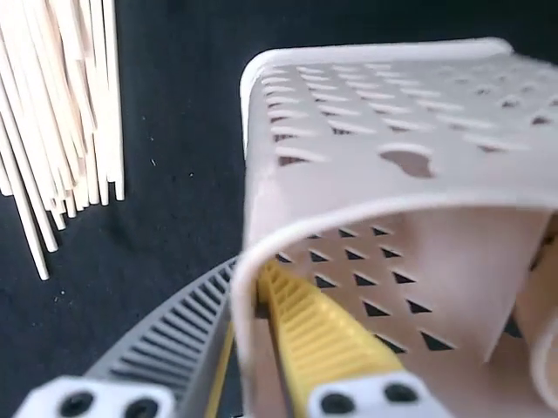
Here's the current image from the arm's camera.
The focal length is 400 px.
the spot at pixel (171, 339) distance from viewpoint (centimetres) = 9
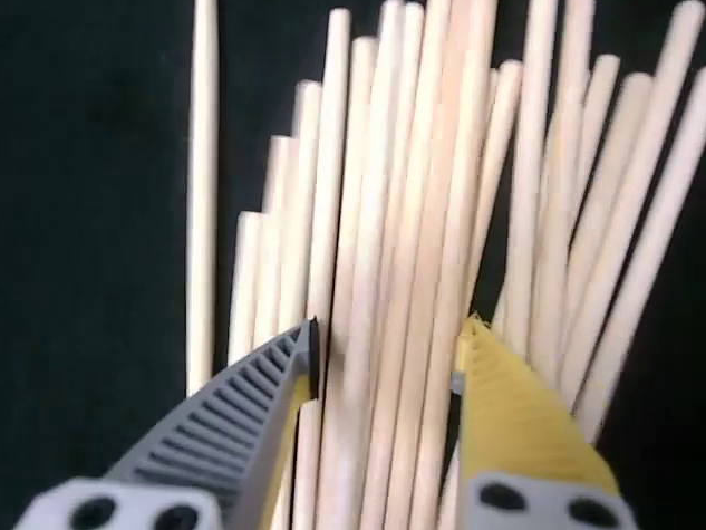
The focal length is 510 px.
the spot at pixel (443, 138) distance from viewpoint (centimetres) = 13
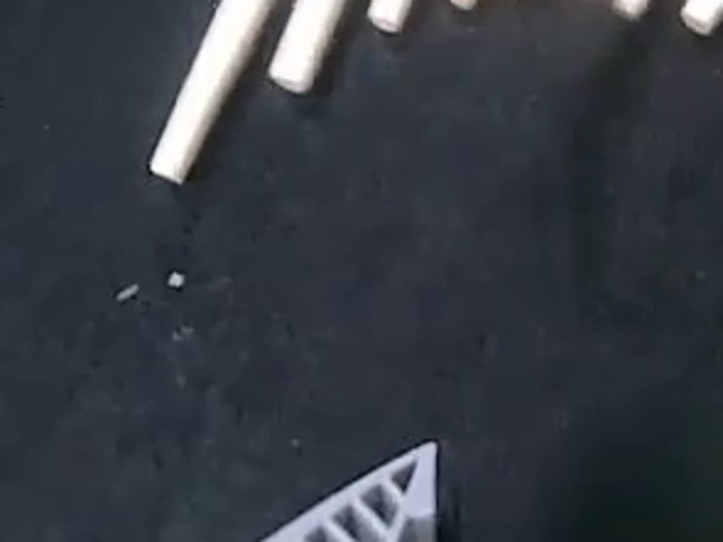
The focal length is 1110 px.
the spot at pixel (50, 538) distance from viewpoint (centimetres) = 16
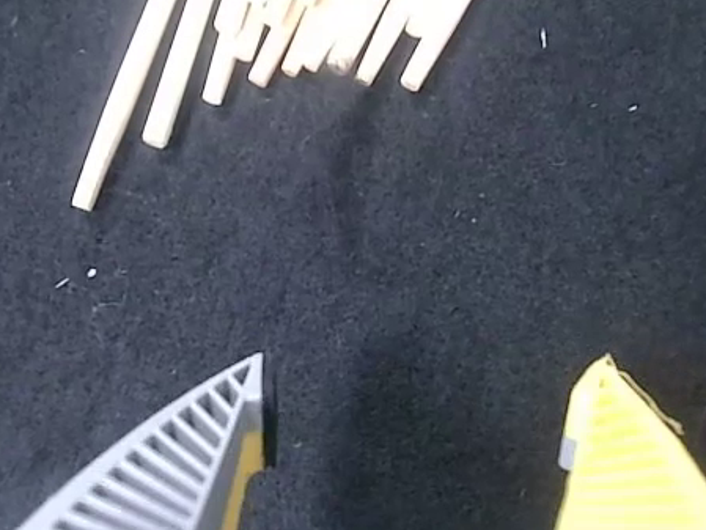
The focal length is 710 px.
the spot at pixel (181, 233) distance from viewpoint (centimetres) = 16
